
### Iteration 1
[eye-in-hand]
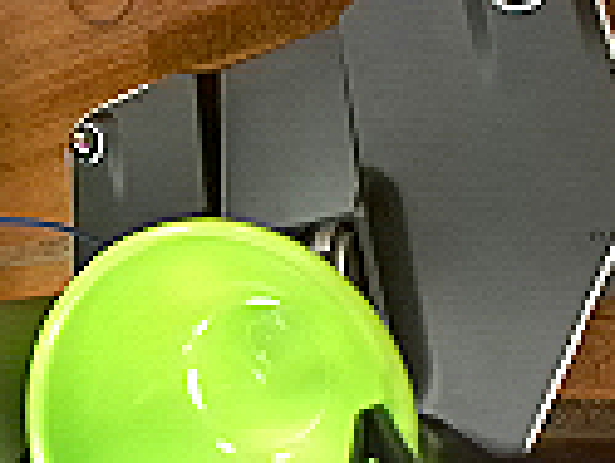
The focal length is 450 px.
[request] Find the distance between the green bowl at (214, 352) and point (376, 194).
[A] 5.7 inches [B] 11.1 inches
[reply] [B] 11.1 inches

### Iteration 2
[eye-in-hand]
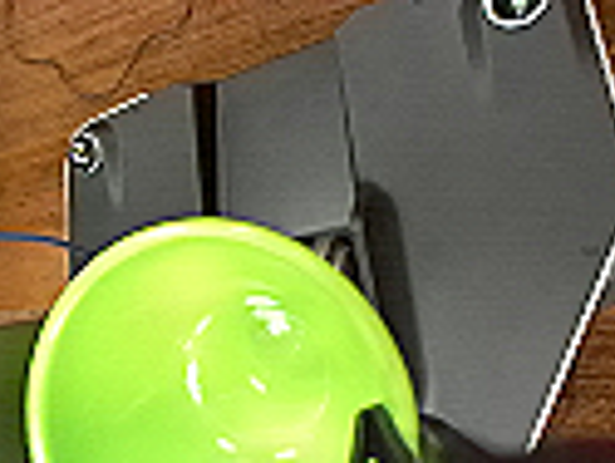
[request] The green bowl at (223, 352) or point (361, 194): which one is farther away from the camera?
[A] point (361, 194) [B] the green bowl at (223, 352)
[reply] [A] point (361, 194)
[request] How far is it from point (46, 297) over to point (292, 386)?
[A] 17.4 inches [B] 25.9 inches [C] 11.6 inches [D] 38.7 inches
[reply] [D] 38.7 inches
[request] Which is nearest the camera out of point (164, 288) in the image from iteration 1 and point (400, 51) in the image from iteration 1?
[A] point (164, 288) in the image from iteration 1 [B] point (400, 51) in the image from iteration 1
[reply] [A] point (164, 288) in the image from iteration 1
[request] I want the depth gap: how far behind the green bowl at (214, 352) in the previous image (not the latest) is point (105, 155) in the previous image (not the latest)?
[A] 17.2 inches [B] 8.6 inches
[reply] [A] 17.2 inches
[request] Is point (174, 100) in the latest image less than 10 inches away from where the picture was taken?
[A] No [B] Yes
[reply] [A] No
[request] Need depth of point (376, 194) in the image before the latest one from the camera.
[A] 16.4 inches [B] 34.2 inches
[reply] [A] 16.4 inches
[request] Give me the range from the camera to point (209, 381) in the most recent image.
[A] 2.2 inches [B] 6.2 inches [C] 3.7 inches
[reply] [B] 6.2 inches
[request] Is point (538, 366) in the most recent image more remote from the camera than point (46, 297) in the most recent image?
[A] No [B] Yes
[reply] [A] No
